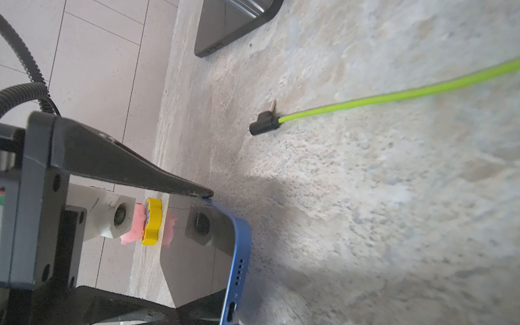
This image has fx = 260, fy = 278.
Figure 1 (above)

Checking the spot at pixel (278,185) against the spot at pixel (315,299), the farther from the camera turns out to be the spot at pixel (278,185).
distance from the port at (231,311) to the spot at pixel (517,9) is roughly 0.129 m
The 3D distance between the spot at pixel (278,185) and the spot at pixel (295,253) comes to 0.036 m.
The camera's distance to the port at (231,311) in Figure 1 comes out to 0.108 m.
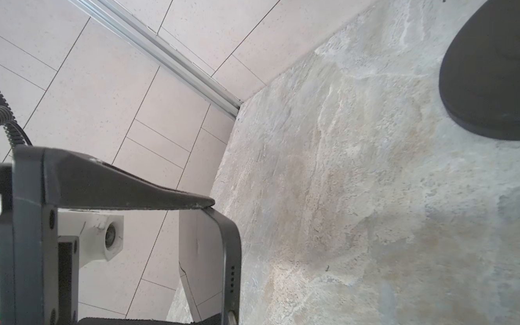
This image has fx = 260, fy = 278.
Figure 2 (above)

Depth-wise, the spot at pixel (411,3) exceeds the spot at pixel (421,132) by 0.087 m.
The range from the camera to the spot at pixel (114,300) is 0.417 m.
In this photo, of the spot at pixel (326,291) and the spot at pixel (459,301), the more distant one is the spot at pixel (326,291).
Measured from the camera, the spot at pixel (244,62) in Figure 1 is 0.212 m away.
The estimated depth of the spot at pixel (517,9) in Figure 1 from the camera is 0.081 m.
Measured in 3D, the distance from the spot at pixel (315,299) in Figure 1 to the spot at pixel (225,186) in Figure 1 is 0.108 m.
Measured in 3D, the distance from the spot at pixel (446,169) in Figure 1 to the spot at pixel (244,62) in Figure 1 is 0.163 m.
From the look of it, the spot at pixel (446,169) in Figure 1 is 0.083 m from the camera.
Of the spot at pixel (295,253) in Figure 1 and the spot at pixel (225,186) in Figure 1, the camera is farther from the spot at pixel (225,186) in Figure 1.
